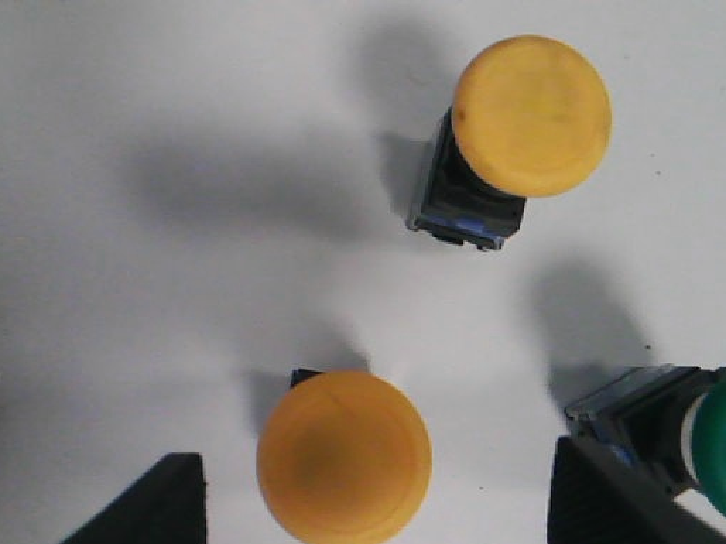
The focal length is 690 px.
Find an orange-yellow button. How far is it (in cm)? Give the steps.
Position in the image: (531, 112)
Endpoints: (531, 36), (531, 195)
Size in the image = 195 - 36 = 159 px
Actual size ~ 3.8 cm
Distance from the camera = focal length * actual size / size in the image = 690 * 3.8 / 159 = 16.5 cm
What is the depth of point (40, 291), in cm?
22.5
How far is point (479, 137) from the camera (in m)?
0.17
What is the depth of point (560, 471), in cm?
11.5
